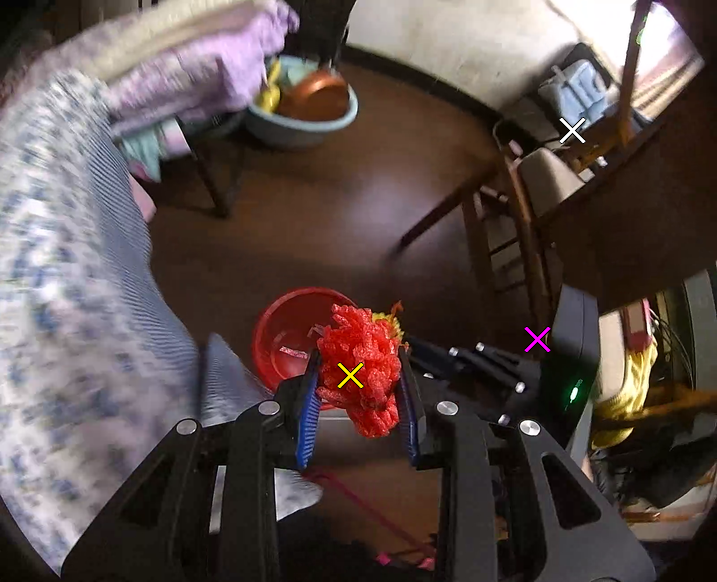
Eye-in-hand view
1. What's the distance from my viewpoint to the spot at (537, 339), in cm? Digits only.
34.6
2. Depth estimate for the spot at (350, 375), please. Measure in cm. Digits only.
8.9
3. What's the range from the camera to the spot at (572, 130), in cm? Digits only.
85.9
